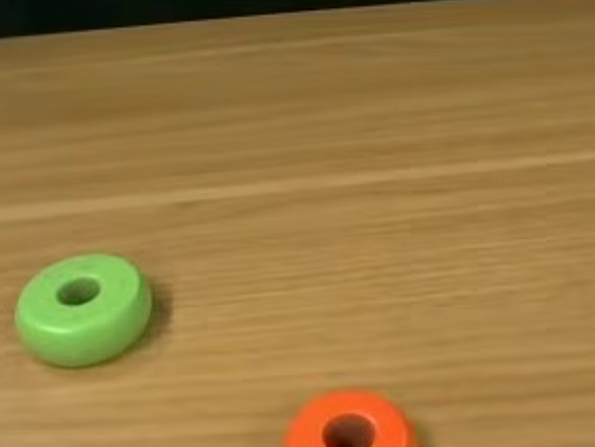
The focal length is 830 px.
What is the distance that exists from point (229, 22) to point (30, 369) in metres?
0.343

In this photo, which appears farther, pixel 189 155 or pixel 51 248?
pixel 189 155

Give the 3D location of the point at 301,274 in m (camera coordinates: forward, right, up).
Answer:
(0.361, 0.002, -0.022)

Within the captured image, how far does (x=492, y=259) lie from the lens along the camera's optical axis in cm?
35.9

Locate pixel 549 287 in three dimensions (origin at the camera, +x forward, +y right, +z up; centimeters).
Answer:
(34.2, 10.6, -2.7)

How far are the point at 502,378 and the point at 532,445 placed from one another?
3.2cm

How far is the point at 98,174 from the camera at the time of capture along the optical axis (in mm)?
441

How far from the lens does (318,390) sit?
30.6 cm

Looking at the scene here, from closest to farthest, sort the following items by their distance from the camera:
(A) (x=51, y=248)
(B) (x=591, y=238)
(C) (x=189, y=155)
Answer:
1. (B) (x=591, y=238)
2. (A) (x=51, y=248)
3. (C) (x=189, y=155)

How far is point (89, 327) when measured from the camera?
1.035 ft

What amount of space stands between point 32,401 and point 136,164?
16.8cm

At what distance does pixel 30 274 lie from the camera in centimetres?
37.6

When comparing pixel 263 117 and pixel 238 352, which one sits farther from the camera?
pixel 263 117

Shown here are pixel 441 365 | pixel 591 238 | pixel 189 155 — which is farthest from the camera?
pixel 189 155

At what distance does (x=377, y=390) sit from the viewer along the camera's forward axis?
0.304 meters

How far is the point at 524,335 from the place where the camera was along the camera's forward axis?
0.321 meters

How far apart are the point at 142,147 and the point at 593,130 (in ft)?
0.814

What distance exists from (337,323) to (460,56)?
0.852ft

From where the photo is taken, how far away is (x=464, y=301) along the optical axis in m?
0.338

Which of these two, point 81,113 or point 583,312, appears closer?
point 583,312

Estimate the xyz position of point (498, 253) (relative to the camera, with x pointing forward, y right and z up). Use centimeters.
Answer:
(36.3, 9.0, -1.3)

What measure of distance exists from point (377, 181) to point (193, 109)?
0.451 feet

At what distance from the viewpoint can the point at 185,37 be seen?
1.917 feet
